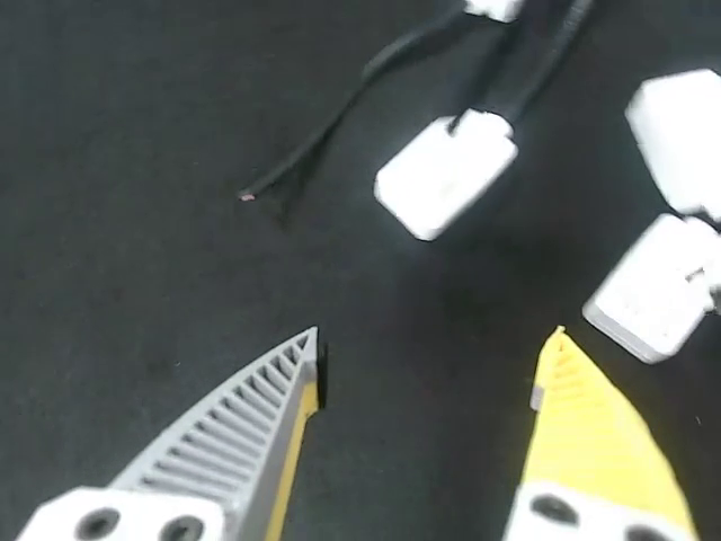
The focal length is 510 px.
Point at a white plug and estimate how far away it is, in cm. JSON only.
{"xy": [436, 177], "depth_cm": 18.1}
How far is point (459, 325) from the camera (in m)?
0.190
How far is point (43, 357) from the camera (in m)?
0.188
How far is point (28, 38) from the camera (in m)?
0.207
